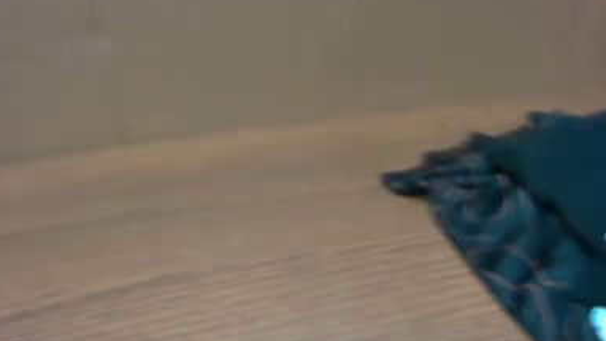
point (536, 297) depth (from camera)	35.0 cm
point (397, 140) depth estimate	57.7 cm
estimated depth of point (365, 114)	63.9 cm
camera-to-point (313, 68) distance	61.5 cm
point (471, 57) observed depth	64.1 cm
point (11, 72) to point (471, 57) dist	53.6 cm
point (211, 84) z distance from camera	60.4 cm
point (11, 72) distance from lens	56.0 cm
